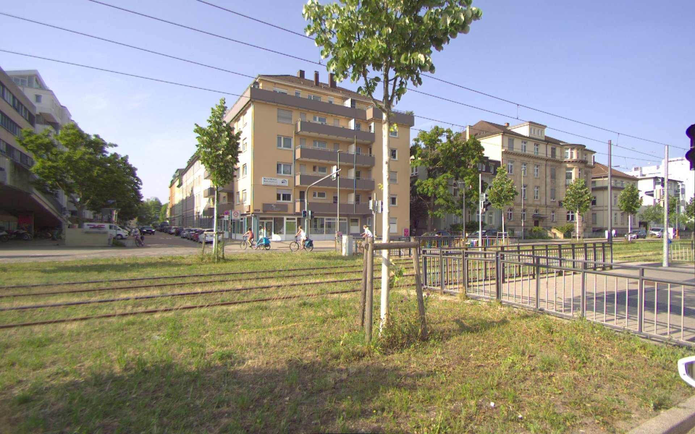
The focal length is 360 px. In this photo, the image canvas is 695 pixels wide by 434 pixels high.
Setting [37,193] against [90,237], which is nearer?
[90,237]

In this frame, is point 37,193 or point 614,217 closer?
point 37,193

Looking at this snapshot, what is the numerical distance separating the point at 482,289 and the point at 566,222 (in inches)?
2447

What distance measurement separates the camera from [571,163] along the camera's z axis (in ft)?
214

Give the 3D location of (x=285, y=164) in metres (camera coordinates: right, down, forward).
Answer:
(-7.01, -5.76, 38.83)

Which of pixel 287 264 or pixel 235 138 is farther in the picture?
pixel 235 138

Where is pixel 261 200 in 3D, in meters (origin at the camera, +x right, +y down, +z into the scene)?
(-9.18, -1.91, 36.91)

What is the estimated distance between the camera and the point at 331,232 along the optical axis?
41.5 metres

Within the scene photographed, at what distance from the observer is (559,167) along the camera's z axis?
65.5 m

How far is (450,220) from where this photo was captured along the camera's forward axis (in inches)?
1906

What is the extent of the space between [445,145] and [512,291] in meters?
38.5

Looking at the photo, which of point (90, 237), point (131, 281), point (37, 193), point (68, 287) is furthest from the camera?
point (37, 193)

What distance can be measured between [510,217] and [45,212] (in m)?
64.1

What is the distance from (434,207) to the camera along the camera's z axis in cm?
5150

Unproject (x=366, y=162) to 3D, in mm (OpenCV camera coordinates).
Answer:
(1899, -6549, 42790)

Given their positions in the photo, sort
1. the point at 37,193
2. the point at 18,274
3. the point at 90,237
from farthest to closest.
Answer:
1. the point at 37,193
2. the point at 90,237
3. the point at 18,274

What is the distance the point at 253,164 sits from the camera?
36.7 metres

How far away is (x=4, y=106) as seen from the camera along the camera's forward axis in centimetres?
4798

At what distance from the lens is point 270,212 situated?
38761 millimetres

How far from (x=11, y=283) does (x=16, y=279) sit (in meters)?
0.79

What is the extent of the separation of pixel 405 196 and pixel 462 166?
766cm

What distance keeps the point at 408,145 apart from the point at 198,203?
1633 inches

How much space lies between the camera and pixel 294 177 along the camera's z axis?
38458 mm
